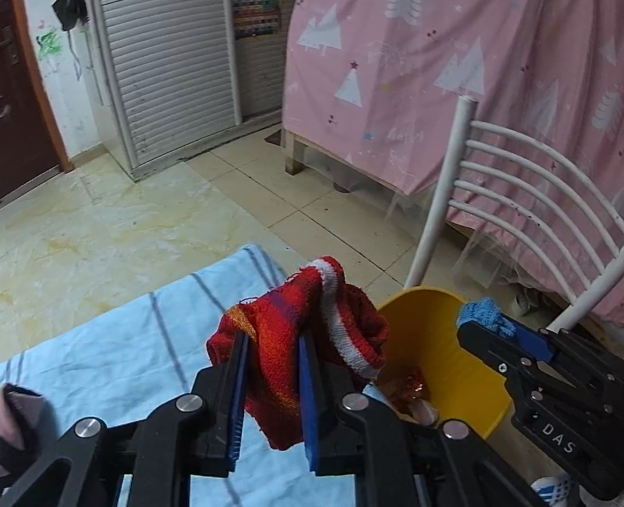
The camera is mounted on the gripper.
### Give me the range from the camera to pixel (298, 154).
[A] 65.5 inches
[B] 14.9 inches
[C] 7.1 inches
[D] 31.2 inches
[A]

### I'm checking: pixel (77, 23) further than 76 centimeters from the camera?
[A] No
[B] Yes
[B]

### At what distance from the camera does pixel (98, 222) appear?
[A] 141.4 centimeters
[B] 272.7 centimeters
[A]

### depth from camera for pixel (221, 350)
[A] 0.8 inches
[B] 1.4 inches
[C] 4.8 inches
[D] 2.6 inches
[C]

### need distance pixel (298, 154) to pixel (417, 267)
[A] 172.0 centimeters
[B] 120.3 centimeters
[B]

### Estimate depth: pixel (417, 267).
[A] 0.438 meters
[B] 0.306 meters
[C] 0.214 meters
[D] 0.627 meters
[D]

